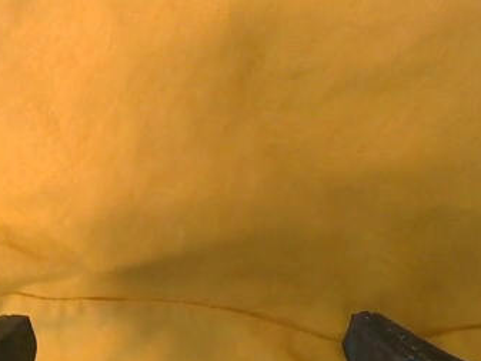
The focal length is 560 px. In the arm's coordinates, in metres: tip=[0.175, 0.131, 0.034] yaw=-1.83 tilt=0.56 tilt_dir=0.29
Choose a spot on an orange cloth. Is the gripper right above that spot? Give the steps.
Orange cloth: pixel (190, 137)
Spot straight below the gripper: (213, 293)
Error right in the image ≈ -0.005 m
Error up in the image ≈ 0.046 m
Image right, in the arm's axes = (cos(yaw), sin(yaw)) = (cos(-1.83), sin(-1.83)) = (-0.256, -0.967)
Image up, in the arm's axes = (-sin(yaw), cos(yaw)) = (0.967, -0.256)
Move = error right × image right + error up × image up = -0.005 × (-0.256, -0.967) + 0.046 × (0.967, -0.256) = (0.046, -0.007) m
Goal = tip + move = (0.175, 0.131) + (0.046, -0.007) = (0.221, 0.124) m
Distance to move = √(0.046² + (-0.007)²) = 0.047 m
Lined up (within 0.02 m)? 0.047 ≥ 0.02, so no
